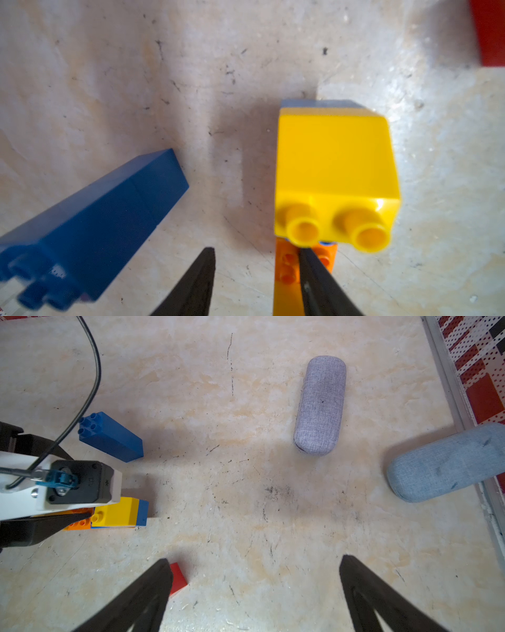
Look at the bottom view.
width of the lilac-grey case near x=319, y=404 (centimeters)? 6.3 centimeters
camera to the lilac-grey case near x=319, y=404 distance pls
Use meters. 0.257 meters
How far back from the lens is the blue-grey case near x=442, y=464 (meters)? 0.222 meters
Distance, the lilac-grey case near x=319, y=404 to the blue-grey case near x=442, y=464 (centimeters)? 16.9 centimeters
